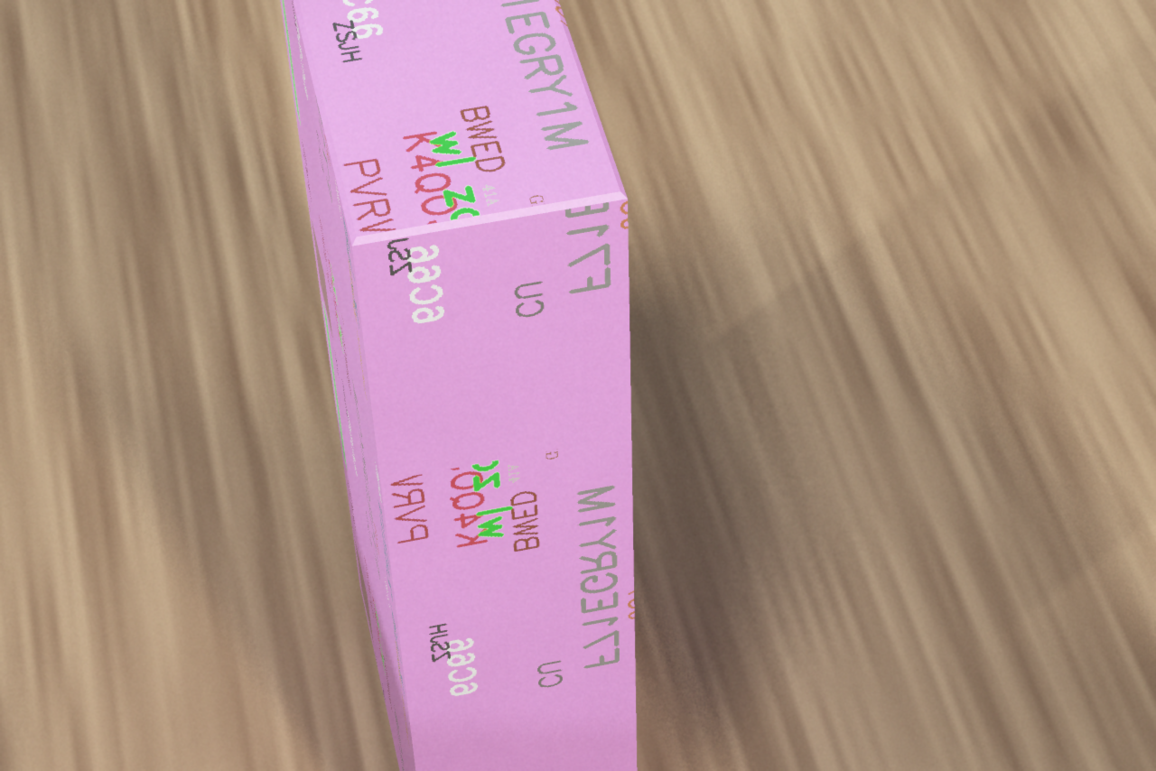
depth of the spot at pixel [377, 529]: 43 centimeters
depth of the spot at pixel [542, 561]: 42 centimeters
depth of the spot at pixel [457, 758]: 45 centimeters
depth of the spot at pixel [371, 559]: 47 centimeters
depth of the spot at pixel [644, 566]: 55 centimeters
